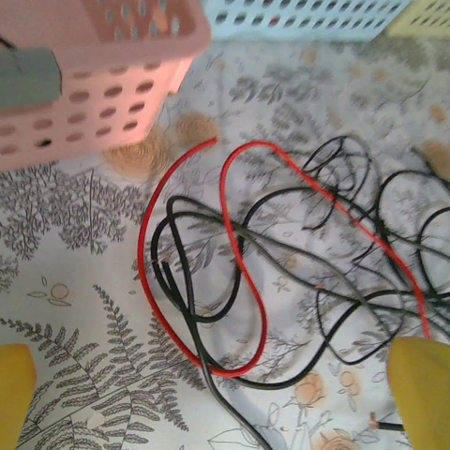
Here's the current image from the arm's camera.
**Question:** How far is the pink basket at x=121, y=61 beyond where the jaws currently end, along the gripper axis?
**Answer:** 0.066 m

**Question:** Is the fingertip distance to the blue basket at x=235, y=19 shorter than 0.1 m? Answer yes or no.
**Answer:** No

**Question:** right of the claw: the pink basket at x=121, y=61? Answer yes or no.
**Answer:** No

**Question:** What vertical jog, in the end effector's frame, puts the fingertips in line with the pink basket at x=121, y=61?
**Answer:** Up: 0.068 m

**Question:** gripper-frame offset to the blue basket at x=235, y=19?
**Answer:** Right: 0.020 m / up: 0.091 m / forward: 0.215 m

